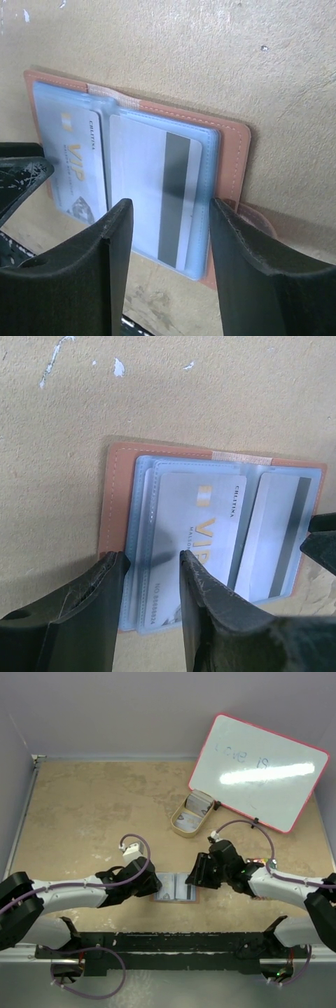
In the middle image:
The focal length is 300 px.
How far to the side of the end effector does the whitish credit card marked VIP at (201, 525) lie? Maybe 26 millimeters to the right.
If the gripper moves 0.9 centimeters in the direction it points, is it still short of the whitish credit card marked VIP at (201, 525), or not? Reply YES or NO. YES
